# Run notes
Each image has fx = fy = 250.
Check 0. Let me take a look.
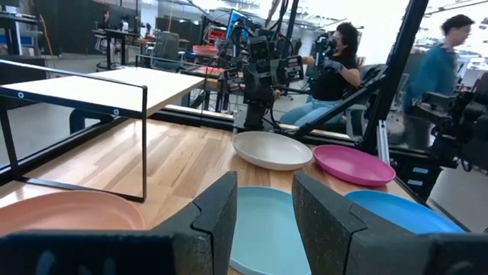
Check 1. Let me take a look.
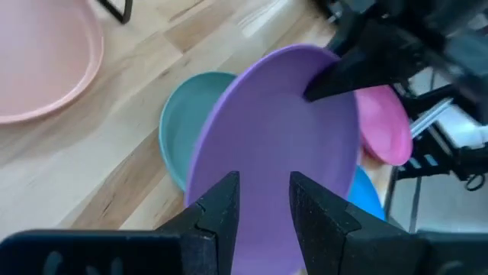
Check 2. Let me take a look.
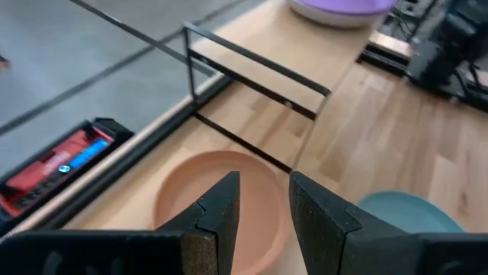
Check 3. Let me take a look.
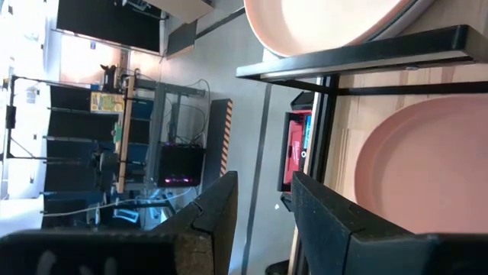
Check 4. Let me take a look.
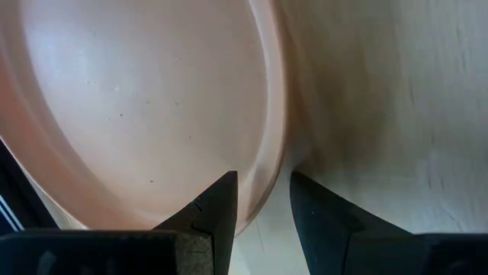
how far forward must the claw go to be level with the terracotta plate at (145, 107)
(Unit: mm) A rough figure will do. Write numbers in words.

twenty-three millimetres

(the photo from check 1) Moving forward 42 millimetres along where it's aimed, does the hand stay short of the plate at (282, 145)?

yes

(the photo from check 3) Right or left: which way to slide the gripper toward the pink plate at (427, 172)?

right

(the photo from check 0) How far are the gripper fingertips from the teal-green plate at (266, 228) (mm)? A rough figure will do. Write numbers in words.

two hundred eighty millimetres

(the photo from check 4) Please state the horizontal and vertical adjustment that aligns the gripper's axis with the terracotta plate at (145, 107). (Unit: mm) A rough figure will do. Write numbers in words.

sixty millimetres to the left, then twenty-nine millimetres up

